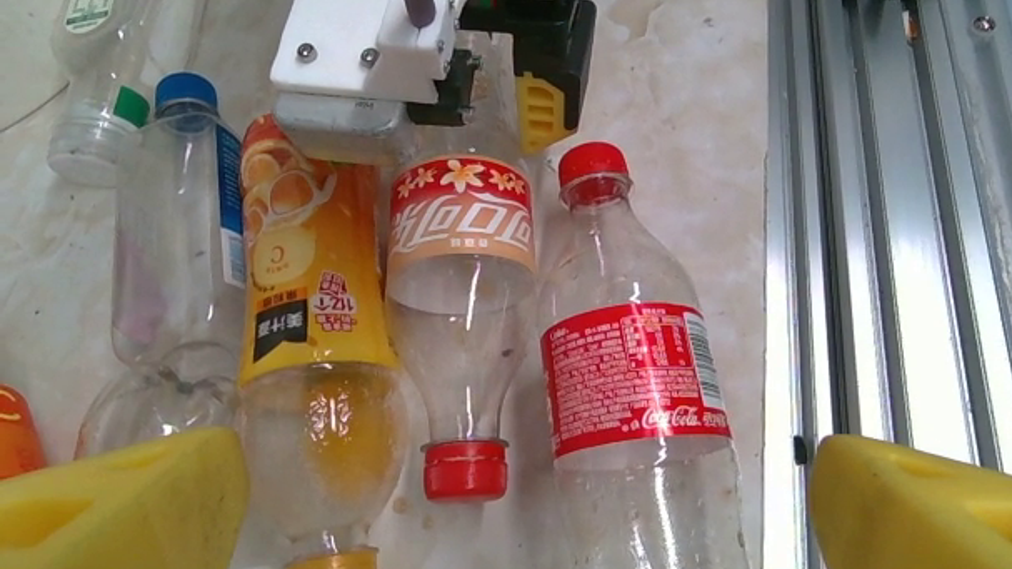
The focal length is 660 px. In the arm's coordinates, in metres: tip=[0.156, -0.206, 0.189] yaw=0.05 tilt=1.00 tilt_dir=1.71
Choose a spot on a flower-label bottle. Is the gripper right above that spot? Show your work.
Flower-label bottle: pixel (464, 246)
Going straight down, the gripper lands at: (591, 552)
Offset right in the image ≈ -0.041 m
Offset up in the image ≈ 0.101 m
Image right, in the arm's axes = (cos(yaw), sin(yaw)) = (cos(0.05), sin(0.05)) = (0.999, 0.050)
Image up, in the arm's axes = (-sin(yaw), cos(yaw)) = (-0.050, 0.999)
Move = offset right × image right + offset up × image up = -0.041 × (0.999, 0.050) + 0.101 × (-0.050, 0.999) = (-0.046, 0.099) m
Target = tip + move = (0.156, -0.206) + (-0.046, 0.099) = (0.110, -0.107) m
Length of the move = √((-0.046)² + 0.099²) = 0.109 m
Lined up (within 0.02 m)? 0.109 ≥ 0.02, so no
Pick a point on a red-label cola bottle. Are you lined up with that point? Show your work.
Red-label cola bottle: pixel (634, 379)
Going straight down, the gripper lands at: (591, 552)
Offset right in the image ≈ 0.017 m
Offset up in the image ≈ 0.047 m
Image right, in the arm's axes = (cos(yaw), sin(yaw)) = (cos(0.05), sin(0.05)) = (0.999, 0.050)
Image up, in the arm's axes = (-sin(yaw), cos(yaw)) = (-0.050, 0.999)
Move = offset right × image right + offset up × image up = 0.017 × (0.999, 0.050) + 0.047 × (-0.050, 0.999) = (0.015, 0.048) m
Target = tip + move = (0.156, -0.206) + (0.015, 0.048) = (0.171, -0.158) m
Length of the move = √(0.015² + 0.048²) = 0.050 m
Lined up (within 0.02 m)? 0.050 ≥ 0.02, so no
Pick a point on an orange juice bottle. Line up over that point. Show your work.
Orange juice bottle: pixel (309, 304)
Going straight down, the gripper lands at: (591, 552)
Offset right in the image ≈ -0.098 m
Offset up in the image ≈ 0.080 m
Image right, in the arm's axes = (cos(yaw), sin(yaw)) = (cos(0.05), sin(0.05)) = (0.999, 0.050)
Image up, in the arm's axes = (-sin(yaw), cos(yaw)) = (-0.050, 0.999)
Move = offset right × image right + offset up × image up = -0.098 × (0.999, 0.050) + 0.080 × (-0.050, 0.999) = (-0.102, 0.075) m
Target = tip + move = (0.156, -0.206) + (-0.102, 0.075) = (0.054, -0.131) m
Length of the move = √((-0.102)² + 0.075²) = 0.127 m
Lined up before the move (within 0.02 m)? 0.127 ≥ 0.02, so no
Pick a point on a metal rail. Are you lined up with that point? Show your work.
Metal rail: pixel (867, 154)
Going straight down, the gripper lands at: (591, 552)
Offset right in the image ≈ 0.138 m
Offset up in the image ≈ 0.169 m
Image right, in the arm's axes = (cos(yaw), sin(yaw)) = (cos(0.05), sin(0.05)) = (0.999, 0.050)
Image up, in the arm's axes = (-sin(yaw), cos(yaw)) = (-0.050, 0.999)
Move = offset right × image right + offset up × image up = 0.138 × (0.999, 0.050) + 0.169 × (-0.050, 0.999) = (0.129, 0.176) m
Target = tip + move = (0.156, -0.206) + (0.129, 0.176) = (0.285, -0.030) m
Length of the move = √(0.129² + 0.176²) = 0.218 m
Lined up (within 0.02 m)? 0.218 ≥ 0.02, so no
